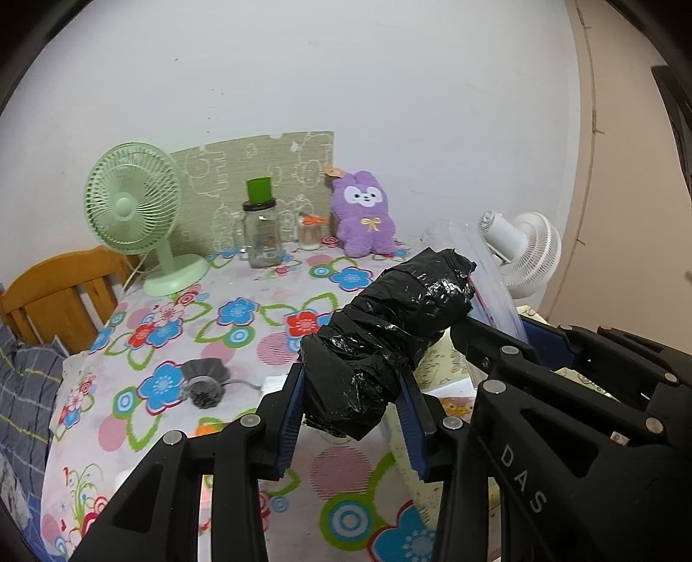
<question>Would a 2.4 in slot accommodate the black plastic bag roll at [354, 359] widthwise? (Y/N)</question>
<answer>Y</answer>
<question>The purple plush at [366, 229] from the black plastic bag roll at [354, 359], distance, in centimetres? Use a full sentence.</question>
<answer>Between the purple plush at [366, 229] and the black plastic bag roll at [354, 359], the distance is 49.2 cm.</answer>
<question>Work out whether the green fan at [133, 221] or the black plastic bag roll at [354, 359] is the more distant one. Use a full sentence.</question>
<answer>Between the green fan at [133, 221] and the black plastic bag roll at [354, 359], the greater distance from the camera belongs to the green fan.</answer>
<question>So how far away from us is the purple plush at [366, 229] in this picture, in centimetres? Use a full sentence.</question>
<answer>Relative to the camera, the purple plush at [366, 229] sits at a depth of 56.1 cm.</answer>
